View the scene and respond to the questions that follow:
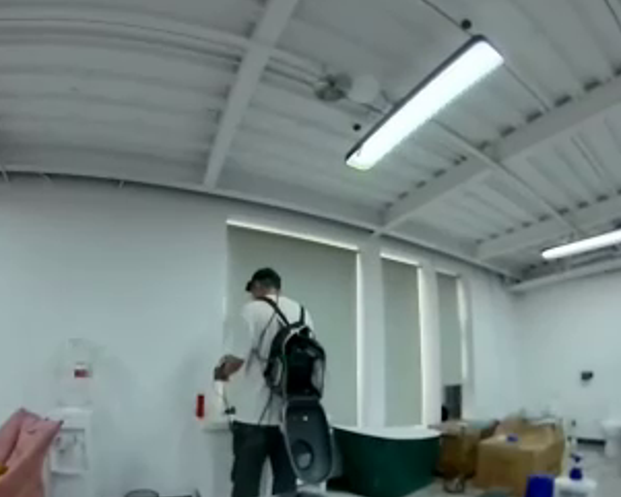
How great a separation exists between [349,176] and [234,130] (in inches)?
45.69

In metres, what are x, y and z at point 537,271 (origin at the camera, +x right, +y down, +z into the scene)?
(3.542, 0.166, 4.399)

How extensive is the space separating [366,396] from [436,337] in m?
1.247

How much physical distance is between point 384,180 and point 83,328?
2.774 metres

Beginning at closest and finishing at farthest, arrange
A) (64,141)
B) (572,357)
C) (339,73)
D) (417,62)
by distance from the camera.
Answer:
(339,73) → (417,62) → (64,141) → (572,357)

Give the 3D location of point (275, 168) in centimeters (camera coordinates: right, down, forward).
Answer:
(-29.0, -69.1, 271.9)

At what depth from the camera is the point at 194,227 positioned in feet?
8.633

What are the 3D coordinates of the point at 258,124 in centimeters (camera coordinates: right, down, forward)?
(-35.0, -88.6, 223.4)

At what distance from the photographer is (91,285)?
80.59 inches

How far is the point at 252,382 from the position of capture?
1470 millimetres

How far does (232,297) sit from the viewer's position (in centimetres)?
263.5

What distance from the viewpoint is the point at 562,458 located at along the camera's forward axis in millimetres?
2030

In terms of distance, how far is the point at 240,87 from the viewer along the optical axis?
1.742m

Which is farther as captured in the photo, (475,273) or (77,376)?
(475,273)

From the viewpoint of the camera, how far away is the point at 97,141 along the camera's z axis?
2.151 meters

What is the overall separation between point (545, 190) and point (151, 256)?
364.0cm

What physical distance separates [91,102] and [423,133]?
2.276m

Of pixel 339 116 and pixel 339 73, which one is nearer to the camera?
pixel 339 73

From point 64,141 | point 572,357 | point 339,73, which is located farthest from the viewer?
point 572,357

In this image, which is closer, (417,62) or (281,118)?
(417,62)

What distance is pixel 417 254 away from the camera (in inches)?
153.53

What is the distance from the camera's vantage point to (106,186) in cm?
237.9

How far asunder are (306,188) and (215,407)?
6.948 ft
